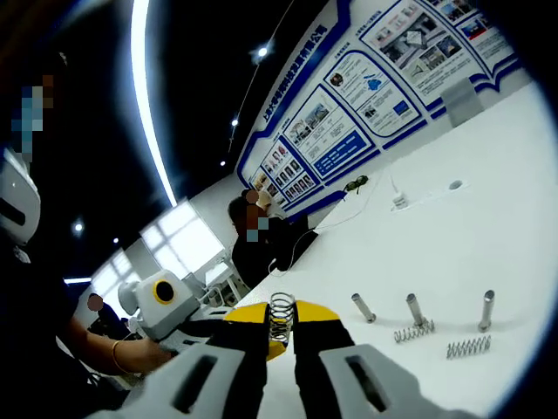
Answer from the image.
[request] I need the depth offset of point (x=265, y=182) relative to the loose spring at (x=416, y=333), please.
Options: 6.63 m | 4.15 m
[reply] 4.15 m
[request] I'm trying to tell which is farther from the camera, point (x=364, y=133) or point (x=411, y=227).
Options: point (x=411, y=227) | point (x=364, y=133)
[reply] point (x=364, y=133)
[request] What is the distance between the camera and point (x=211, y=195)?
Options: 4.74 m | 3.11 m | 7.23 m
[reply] 4.74 m
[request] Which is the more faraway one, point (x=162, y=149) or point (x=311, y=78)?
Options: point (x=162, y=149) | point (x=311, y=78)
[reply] point (x=162, y=149)
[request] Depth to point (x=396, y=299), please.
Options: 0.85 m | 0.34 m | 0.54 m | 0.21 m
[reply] 0.21 m
